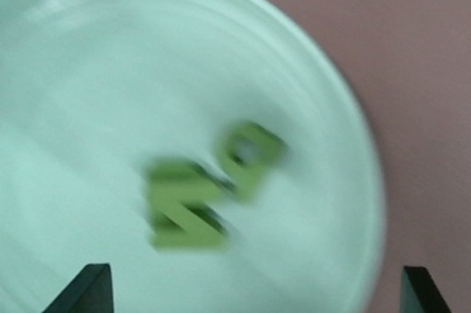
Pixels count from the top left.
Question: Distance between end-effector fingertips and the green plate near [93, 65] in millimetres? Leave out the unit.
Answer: 116

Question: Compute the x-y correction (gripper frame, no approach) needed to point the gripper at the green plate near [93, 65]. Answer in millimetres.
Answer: 72 left / 76 up

